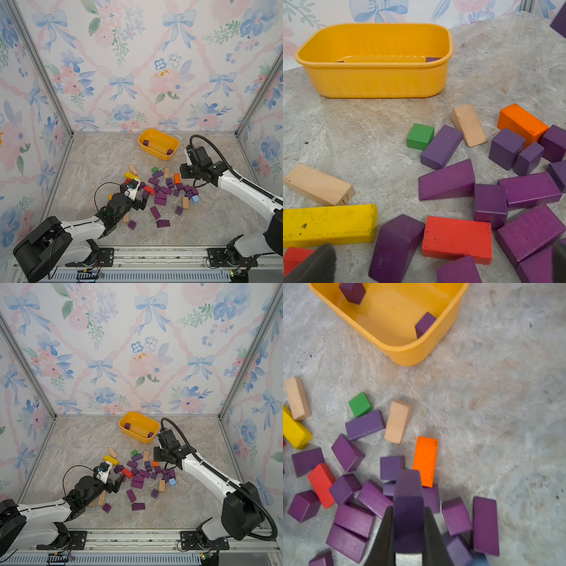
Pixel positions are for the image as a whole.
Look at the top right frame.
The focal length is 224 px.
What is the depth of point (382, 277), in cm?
18.3
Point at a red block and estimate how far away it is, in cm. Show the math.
Position in the image: (455, 238)
Endpoints: (424, 236), (491, 244)
Span in pixels = √((491 − 424)² + (244 − 236)²) = 67 px
Real span ≈ 5.9 cm
Depth = focal length × real span / span in pixels = 224 × 5.9 / 67 = 19.7 cm
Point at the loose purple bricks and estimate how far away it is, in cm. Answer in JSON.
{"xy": [396, 250], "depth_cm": 18.2}
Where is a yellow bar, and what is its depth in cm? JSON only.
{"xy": [322, 225], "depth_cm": 20.4}
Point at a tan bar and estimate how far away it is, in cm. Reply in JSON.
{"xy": [317, 184], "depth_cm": 23.5}
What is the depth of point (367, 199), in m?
0.240
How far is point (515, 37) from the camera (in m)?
0.560
